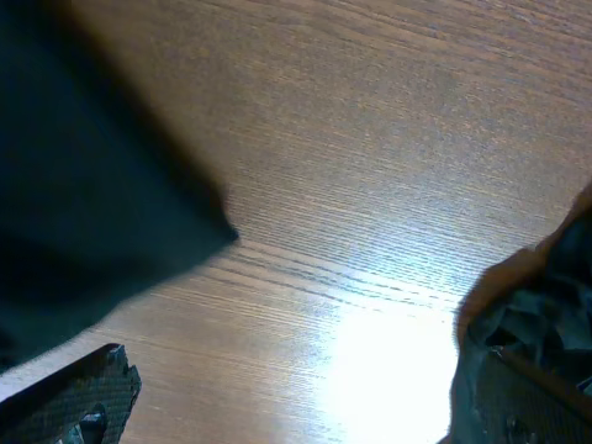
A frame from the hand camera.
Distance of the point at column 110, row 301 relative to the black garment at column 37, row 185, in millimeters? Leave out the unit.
91
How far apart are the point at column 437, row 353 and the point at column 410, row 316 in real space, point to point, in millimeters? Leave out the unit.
42
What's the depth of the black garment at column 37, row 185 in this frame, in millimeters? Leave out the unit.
253
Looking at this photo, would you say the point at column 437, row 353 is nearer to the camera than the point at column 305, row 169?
No.
